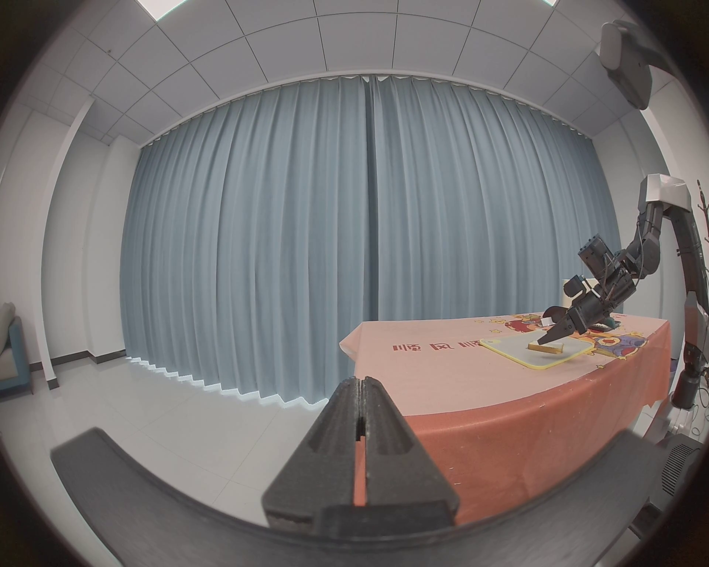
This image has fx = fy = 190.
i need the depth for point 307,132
127 cm or so.
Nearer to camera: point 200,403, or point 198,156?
Point 200,403 is nearer the lens.
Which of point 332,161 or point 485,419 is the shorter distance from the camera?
It looks like point 485,419 is nearer.
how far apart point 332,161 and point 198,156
Around 137 cm.
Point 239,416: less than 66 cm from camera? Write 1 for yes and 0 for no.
0
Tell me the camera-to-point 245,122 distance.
Estimated at 132 cm.
